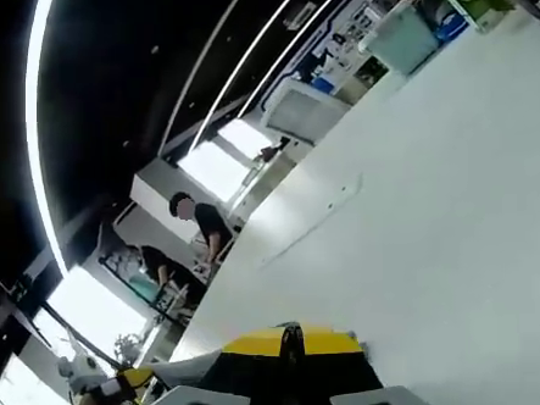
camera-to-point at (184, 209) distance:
2.441 metres
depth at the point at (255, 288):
0.453 metres
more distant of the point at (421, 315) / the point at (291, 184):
the point at (291, 184)
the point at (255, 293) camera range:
0.433 metres
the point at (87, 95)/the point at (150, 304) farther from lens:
the point at (87, 95)
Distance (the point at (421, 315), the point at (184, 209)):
2.493 metres
